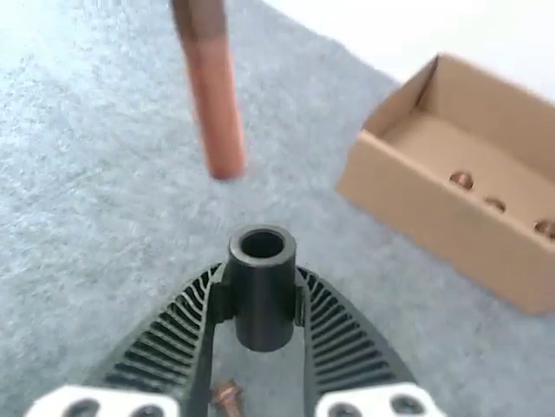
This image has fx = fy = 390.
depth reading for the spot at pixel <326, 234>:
321 millimeters
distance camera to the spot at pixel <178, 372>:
82 millimeters
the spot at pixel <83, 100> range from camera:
370 millimeters
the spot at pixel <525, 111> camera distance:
401 millimeters
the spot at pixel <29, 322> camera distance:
242 millimeters
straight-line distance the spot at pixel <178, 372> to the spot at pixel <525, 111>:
437 millimeters
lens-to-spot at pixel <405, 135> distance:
413 millimeters
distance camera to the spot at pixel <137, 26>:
461 millimeters
